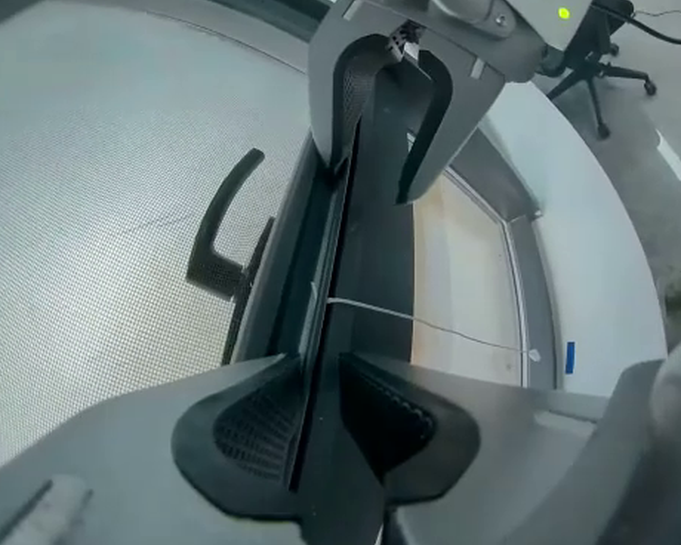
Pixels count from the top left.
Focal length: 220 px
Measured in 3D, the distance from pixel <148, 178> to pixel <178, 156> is 1.4 inches.
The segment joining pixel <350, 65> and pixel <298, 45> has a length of 11.2 inches.
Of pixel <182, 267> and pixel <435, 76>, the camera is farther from pixel <182, 267>.
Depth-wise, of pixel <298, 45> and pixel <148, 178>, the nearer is pixel <148, 178>.
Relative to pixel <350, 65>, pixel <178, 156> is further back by 2.0 inches.
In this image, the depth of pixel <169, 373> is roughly 4.9 inches.
